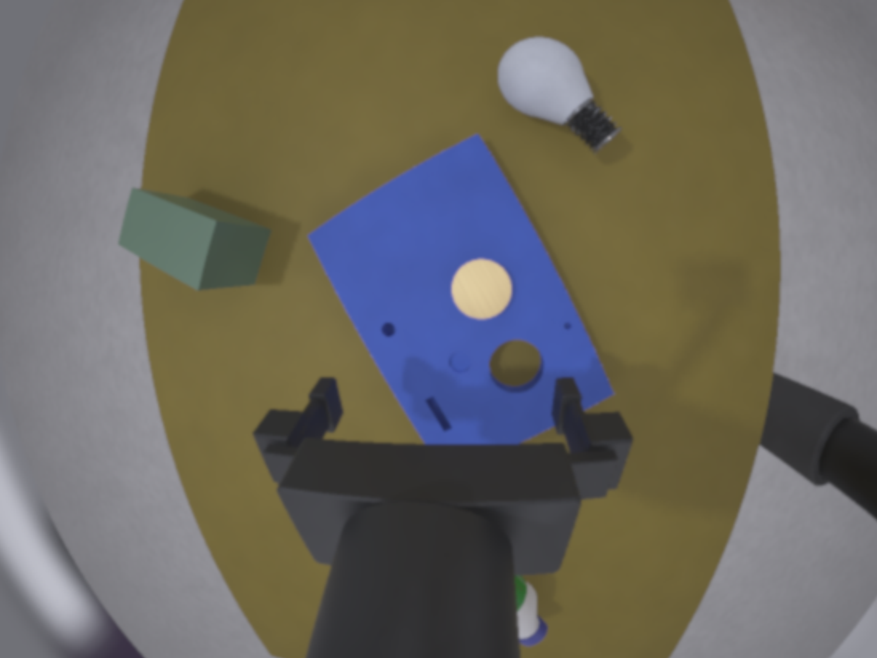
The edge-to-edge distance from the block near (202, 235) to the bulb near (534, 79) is 180mm.
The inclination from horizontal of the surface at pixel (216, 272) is 90°.
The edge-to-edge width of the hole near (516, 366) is 34mm.
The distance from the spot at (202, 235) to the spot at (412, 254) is 131mm.
